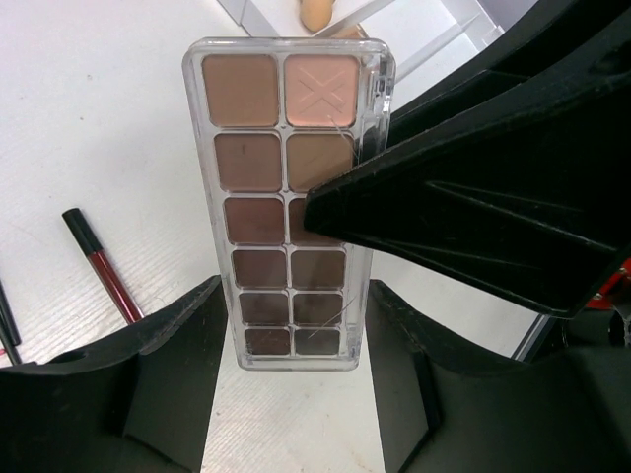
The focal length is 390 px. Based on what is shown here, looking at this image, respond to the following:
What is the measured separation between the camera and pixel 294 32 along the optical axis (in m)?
0.399

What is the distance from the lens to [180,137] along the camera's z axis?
1.118ft

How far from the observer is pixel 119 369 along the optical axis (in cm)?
6.6

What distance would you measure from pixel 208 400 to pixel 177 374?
0.111 feet

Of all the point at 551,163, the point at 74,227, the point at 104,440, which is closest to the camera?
the point at 104,440

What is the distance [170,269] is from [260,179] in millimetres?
230

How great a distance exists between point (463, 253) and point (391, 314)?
1.06 inches

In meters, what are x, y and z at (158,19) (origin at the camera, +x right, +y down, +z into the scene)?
(-0.142, -0.207, 0.354)

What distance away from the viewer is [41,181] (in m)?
0.296

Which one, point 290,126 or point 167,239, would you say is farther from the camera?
point 167,239

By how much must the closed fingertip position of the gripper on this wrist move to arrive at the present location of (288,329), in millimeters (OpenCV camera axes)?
(-3, 16, -3)

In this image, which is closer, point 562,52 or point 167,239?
point 562,52

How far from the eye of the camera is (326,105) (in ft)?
0.336

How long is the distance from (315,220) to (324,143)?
0.87 inches

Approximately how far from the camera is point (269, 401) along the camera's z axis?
0.325m

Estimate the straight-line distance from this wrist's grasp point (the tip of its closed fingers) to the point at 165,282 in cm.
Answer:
20.1

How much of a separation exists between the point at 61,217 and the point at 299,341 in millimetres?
246

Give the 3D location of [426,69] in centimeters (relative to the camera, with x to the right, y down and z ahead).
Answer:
(13.7, -20.7, 45.6)

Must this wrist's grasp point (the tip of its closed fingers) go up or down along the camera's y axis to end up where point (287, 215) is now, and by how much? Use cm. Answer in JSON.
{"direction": "up", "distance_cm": 2.6}

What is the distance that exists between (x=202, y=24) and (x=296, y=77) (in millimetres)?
335

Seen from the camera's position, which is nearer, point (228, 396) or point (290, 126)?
point (290, 126)

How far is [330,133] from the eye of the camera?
0.351 ft

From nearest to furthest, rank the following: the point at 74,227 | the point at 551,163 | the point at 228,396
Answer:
the point at 551,163, the point at 74,227, the point at 228,396

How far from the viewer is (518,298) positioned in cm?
10.5

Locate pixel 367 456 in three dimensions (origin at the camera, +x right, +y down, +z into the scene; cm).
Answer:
(5.0, 19.3, 34.5)

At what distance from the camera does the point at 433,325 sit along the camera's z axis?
96 millimetres

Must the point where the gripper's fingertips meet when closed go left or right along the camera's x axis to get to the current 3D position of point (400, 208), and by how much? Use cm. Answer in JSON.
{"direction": "right", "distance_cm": 2.9}
